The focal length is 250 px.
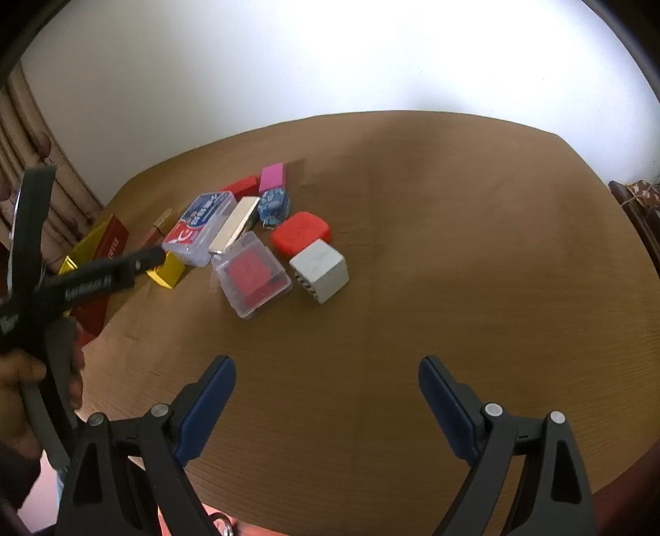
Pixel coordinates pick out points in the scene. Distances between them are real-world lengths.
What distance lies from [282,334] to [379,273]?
98 mm

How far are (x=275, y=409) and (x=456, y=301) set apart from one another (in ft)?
0.538

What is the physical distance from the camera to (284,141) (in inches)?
16.97

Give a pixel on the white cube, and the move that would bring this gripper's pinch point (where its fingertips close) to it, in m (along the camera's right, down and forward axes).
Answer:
(320, 264), offset (-0.007, -0.051, 0.066)

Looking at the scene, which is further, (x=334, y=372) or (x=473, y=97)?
(x=473, y=97)

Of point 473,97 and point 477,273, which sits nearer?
point 477,273

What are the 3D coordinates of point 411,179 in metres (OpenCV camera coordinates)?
(0.104, -0.128, 0.284)

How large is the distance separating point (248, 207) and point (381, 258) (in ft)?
0.560

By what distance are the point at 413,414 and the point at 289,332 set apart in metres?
0.117

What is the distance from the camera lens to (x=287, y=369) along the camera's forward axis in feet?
0.617

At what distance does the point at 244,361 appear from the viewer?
0.198 metres

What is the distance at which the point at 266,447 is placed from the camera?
15.5 cm

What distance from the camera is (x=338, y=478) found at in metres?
0.134

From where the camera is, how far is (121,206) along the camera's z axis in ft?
1.595

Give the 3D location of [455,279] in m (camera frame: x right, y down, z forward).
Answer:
(0.109, -0.003, 0.198)

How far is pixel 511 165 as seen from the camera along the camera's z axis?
0.265 m

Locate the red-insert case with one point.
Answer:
(252, 274)

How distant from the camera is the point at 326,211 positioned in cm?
28.1

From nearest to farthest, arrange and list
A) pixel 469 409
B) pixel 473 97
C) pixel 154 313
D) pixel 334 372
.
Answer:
pixel 469 409
pixel 334 372
pixel 154 313
pixel 473 97
